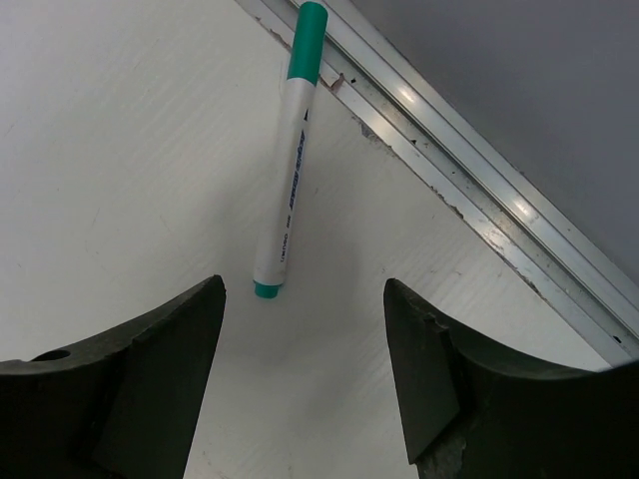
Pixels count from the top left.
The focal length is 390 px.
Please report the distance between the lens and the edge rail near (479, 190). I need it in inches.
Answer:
It's 7.2 in away.
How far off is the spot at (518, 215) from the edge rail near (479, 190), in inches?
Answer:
Somewhere around 0.9 in.
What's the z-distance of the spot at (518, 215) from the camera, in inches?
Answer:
7.2 in or so.
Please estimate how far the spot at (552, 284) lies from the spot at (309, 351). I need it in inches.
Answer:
They're about 4.7 in apart.
